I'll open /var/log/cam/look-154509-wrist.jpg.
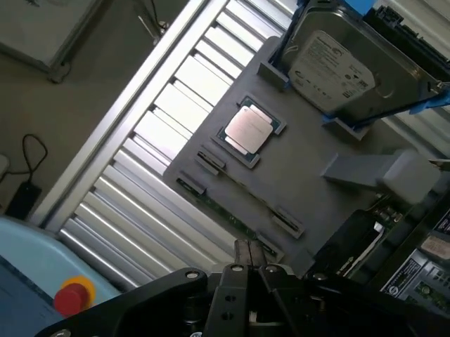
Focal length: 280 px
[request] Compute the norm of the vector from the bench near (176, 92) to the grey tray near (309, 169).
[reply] 17.6 cm
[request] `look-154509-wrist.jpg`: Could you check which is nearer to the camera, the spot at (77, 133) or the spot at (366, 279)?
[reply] The spot at (366, 279)
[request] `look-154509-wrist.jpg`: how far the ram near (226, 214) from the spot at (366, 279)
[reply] 18.2 cm
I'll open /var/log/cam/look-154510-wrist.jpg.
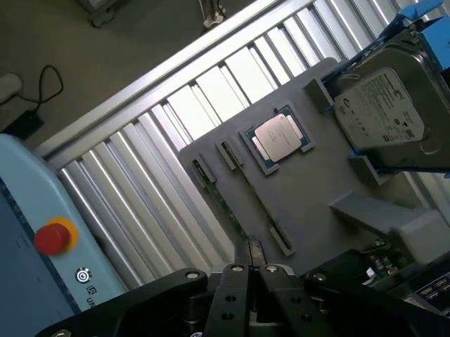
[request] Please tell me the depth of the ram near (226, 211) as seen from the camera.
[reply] 31.6 cm
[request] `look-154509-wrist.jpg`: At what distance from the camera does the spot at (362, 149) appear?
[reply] 31.2 cm
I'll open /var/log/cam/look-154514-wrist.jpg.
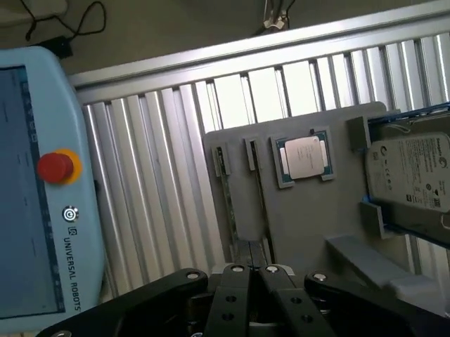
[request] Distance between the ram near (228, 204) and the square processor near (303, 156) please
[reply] 9.7 cm
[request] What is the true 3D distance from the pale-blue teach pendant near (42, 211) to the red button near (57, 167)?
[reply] 6.2 cm
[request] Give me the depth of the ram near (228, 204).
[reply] 31.1 cm
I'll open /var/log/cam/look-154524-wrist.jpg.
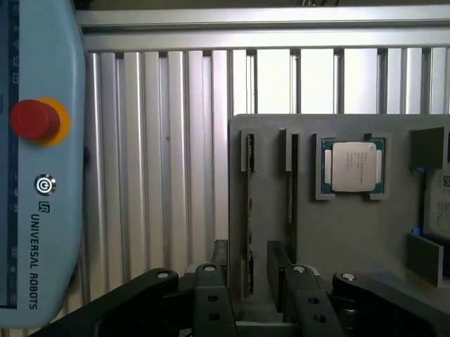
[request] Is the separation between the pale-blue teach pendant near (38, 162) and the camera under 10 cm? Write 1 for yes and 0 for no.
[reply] 0
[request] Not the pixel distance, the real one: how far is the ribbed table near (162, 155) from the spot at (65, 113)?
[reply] 8.5 cm
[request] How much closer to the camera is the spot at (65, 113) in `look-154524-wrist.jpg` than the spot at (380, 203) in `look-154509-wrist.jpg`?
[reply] 5.3 cm
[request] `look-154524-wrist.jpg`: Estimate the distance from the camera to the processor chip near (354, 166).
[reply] 23.2 cm
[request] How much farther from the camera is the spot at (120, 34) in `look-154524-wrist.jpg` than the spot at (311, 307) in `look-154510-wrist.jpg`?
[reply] 17.0 cm
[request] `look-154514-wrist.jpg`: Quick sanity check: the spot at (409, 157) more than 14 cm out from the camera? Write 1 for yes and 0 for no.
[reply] 1
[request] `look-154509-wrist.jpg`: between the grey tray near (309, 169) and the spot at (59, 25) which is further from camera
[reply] The spot at (59, 25)
